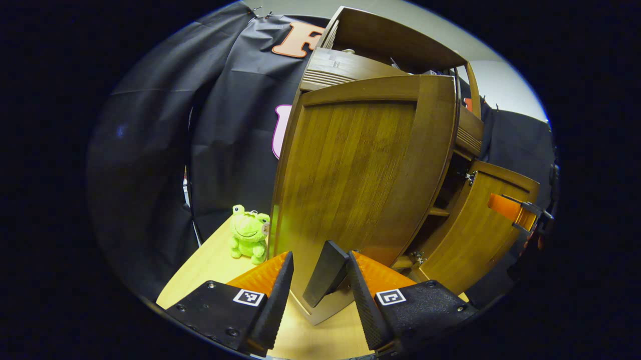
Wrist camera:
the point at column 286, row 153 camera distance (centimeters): 32
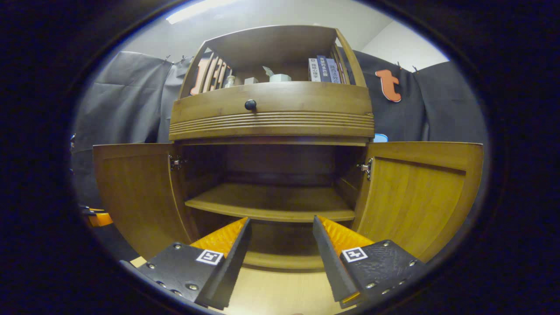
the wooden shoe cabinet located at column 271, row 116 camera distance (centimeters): 30
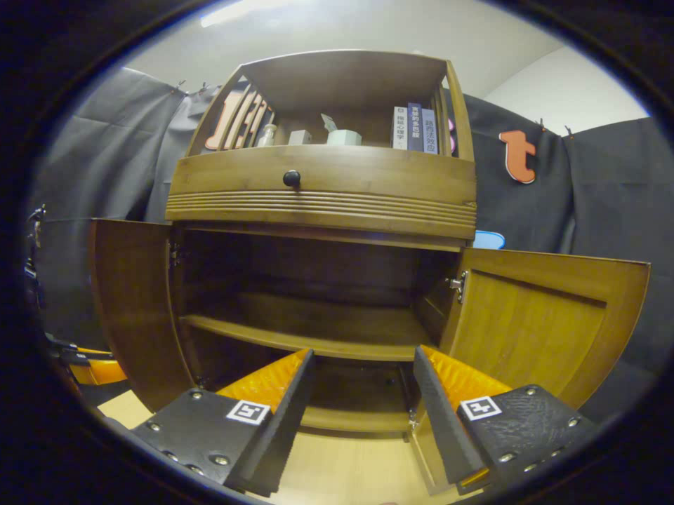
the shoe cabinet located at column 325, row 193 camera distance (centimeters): 33
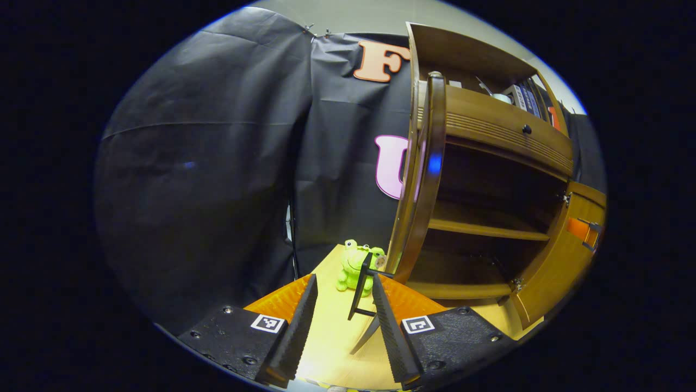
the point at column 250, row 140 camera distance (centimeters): 38
